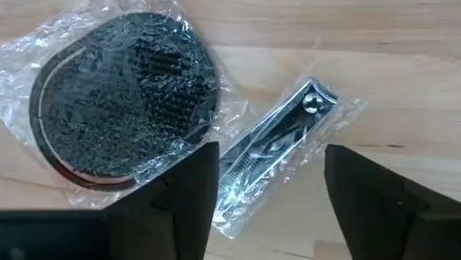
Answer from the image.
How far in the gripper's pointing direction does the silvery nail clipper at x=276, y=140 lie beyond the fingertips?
2.2 centimeters
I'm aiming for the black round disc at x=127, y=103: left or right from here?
left
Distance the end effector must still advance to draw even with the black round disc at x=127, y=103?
3.0 centimeters
